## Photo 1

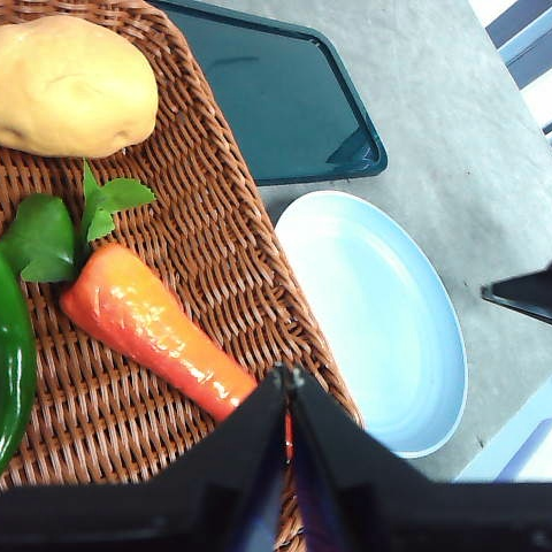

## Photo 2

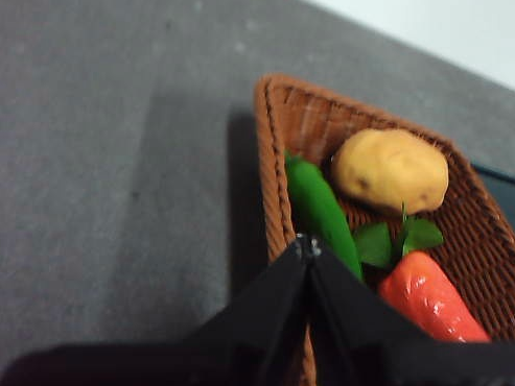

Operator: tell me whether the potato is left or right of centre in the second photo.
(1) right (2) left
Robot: 1
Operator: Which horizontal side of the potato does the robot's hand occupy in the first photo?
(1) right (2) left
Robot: 1
